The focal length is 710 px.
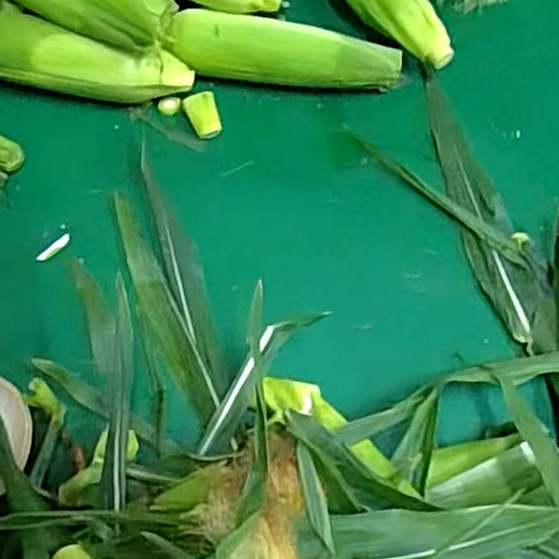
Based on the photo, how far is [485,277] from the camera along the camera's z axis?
569 mm

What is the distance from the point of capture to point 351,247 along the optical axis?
57.9cm

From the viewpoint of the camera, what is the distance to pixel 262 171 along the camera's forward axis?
0.59m

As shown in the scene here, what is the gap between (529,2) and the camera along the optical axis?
690mm

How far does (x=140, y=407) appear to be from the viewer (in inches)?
19.85

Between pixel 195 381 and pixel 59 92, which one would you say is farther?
pixel 59 92

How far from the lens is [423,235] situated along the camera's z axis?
1.908 ft

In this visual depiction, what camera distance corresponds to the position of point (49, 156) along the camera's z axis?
57.8 cm

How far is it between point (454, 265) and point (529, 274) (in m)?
0.06

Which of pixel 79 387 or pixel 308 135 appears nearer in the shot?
pixel 79 387

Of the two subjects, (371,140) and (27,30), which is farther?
(371,140)

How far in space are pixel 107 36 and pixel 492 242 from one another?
34.9 centimetres

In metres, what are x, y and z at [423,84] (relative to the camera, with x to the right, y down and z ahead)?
(0.128, -0.175, 0.631)

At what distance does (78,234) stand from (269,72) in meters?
0.22

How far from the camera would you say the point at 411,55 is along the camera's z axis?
618 millimetres

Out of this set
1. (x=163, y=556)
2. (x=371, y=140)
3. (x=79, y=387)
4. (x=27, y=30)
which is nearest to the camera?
(x=163, y=556)

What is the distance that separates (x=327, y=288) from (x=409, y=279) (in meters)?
0.07

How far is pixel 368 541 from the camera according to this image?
0.35 meters

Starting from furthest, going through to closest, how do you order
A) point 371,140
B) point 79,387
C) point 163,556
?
point 371,140, point 79,387, point 163,556

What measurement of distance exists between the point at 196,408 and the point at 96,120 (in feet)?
0.89

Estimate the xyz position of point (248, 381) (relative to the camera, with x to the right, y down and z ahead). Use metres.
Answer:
(-0.022, 0.069, 0.484)

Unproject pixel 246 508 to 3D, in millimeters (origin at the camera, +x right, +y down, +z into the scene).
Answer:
(-17, 113, 354)

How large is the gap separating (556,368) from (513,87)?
10.95 inches
